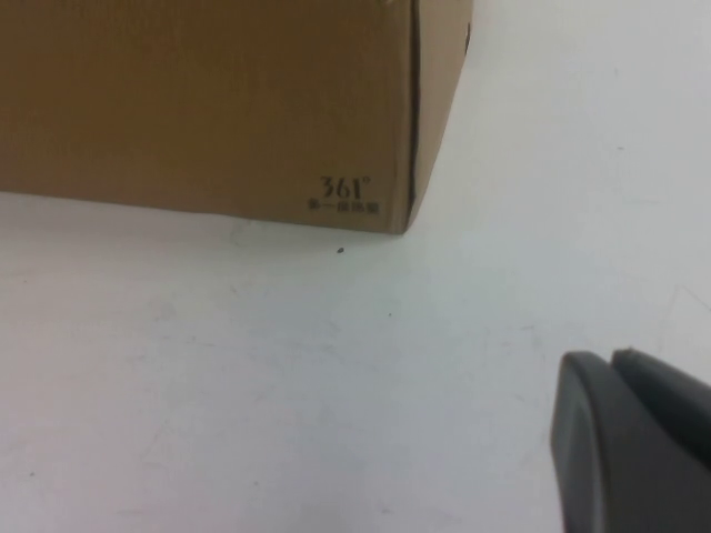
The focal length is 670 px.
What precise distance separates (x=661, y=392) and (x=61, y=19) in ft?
0.971

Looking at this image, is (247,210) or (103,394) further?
(247,210)

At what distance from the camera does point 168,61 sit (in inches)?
11.78

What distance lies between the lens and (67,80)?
0.323m

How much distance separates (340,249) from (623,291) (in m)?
0.133

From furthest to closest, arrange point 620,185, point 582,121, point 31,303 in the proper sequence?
point 582,121 → point 620,185 → point 31,303

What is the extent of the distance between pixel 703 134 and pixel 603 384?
356mm

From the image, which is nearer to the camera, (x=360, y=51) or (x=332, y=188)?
(x=360, y=51)

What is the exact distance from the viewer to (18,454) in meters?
0.255

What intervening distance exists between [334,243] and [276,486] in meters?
0.136

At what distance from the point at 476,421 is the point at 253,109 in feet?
0.554

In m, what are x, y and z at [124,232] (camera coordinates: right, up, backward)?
(-0.117, 0.022, -0.354)

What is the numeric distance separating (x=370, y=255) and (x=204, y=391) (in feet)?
0.349

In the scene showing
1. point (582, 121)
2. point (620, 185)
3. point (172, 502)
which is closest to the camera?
point (172, 502)

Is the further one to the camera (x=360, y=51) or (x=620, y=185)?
(x=620, y=185)

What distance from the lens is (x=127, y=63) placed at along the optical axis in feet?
1.003

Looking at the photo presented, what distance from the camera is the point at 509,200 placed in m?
0.358

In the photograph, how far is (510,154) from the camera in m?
0.390

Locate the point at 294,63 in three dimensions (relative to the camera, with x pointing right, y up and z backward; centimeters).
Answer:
(-2.2, 9.0, -28.6)

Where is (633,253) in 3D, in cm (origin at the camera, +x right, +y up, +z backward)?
(13.7, 1.0, -32.2)

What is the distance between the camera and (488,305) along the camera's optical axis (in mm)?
301

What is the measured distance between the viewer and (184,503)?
237mm

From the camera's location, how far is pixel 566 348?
11.03 inches
